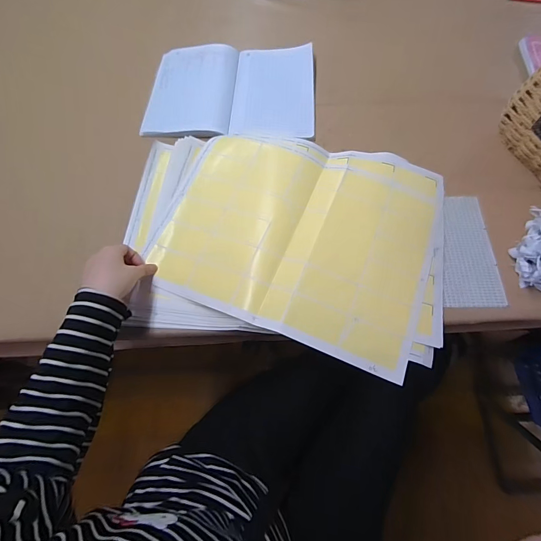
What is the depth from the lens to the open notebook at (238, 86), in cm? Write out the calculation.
Opposite edges: (150, 95), (315, 94)
Real span parallel to the image plane ≈ 34.5 cm
Span in the image = √((315 − 150)² + (95 − 94)²) = 165 px
Focal length ≈ 340 px
Distance = focal length × real span ÷ span in the image = 340 × 34.5 ÷ 165 = 71.1 cm
